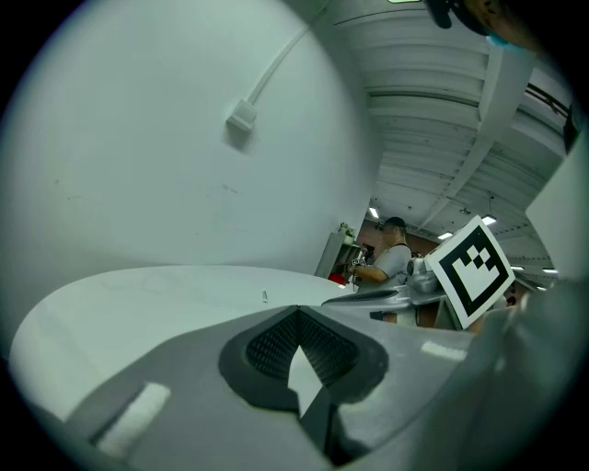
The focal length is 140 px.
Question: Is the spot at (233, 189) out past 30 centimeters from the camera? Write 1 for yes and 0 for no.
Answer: 1

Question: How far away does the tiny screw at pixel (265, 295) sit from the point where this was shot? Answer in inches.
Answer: 18.3 inches

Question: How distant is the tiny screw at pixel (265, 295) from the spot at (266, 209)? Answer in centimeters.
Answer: 38.2 centimeters

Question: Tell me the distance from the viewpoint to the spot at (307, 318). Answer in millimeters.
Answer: 94 millimeters

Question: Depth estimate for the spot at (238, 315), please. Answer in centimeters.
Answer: 33.0 centimeters

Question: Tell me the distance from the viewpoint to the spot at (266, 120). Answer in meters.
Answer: 0.459 meters

